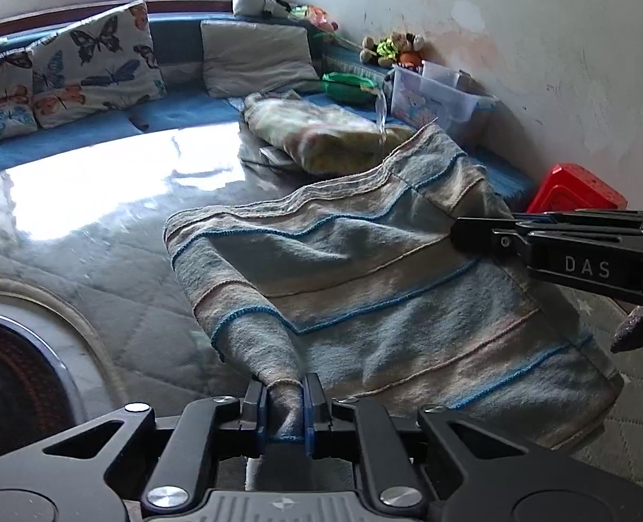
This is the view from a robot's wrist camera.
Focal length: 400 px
Question: what is distance of the point at (605, 255) to the camera
Reply in plain English.
Answer: Roughly 0.11 m from the viewpoint.

Question: what is distance of the red stool near (576, 190) to the camera
Reply in plain English.
Answer: Roughly 1.14 m from the viewpoint.

Question: what is distance of the folded blue-grey striped cloth near (369, 279) to the camera
Reply in plain English.
Answer: Roughly 0.20 m from the viewpoint.

Question: what is distance of the point at (237, 51) to the camera
Reply in plain English.
Answer: Roughly 1.72 m from the viewpoint.

Question: what is distance of the point at (454, 98) to the camera
Reply in plain English.
Answer: Roughly 1.49 m from the viewpoint.

Question: what is distance of the quilted table near (78, 263) to the camera
Reply in plain English.
Answer: Roughly 0.26 m from the viewpoint.

Question: i need the depth for the point at (379, 129)
Reply in plain English.
Answer: Roughly 0.44 m.

